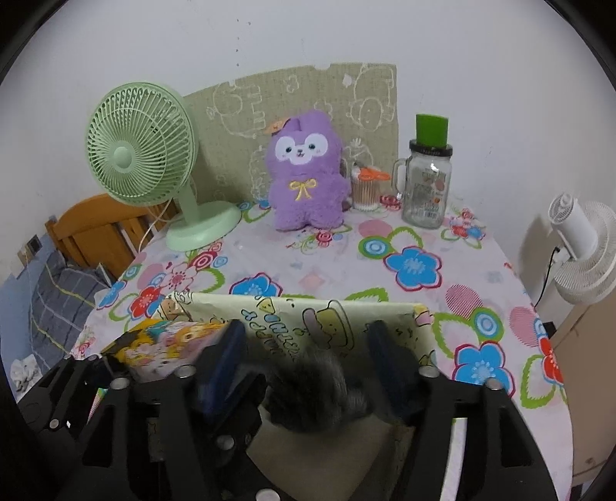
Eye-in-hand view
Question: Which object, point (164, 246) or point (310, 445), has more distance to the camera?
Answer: point (164, 246)

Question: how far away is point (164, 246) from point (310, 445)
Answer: 44.7 cm

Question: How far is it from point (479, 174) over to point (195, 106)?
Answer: 65.0 cm

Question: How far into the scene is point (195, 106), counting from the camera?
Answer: 39.0 cm

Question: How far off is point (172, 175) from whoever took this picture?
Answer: 29.9 cm

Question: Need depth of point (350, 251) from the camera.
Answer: 34.1 cm

